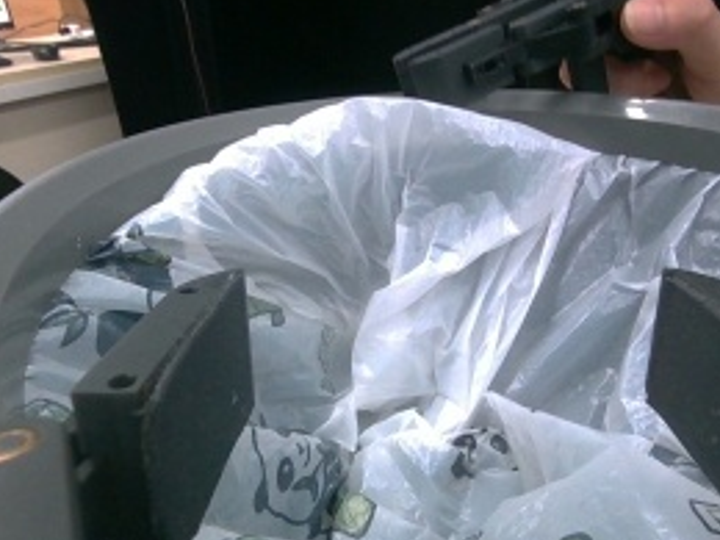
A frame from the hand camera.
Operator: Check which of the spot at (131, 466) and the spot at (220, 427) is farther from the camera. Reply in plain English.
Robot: Depth comparison of the spot at (131, 466) and the spot at (220, 427): the farther is the spot at (220, 427).
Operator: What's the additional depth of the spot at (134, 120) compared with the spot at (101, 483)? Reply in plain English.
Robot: Subtracting the depth of the spot at (101, 483) from that of the spot at (134, 120) gives 1410 mm.
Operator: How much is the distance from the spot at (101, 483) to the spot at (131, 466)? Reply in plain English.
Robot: The actual distance between the spot at (101, 483) and the spot at (131, 466) is close to 4 mm.
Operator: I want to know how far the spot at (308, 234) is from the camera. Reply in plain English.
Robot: From where the picture was taken, the spot at (308, 234) is about 221 mm away.
